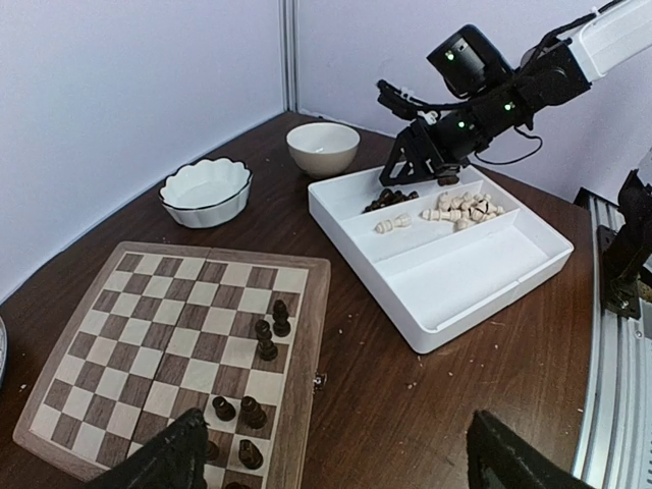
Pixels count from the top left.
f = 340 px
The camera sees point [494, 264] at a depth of 41 cm.
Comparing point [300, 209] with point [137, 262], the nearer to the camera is point [137, 262].
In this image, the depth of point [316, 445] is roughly 26 cm.
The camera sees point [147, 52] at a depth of 45 cm.
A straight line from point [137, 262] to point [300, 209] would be 24 cm long.
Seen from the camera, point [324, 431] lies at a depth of 27 cm.
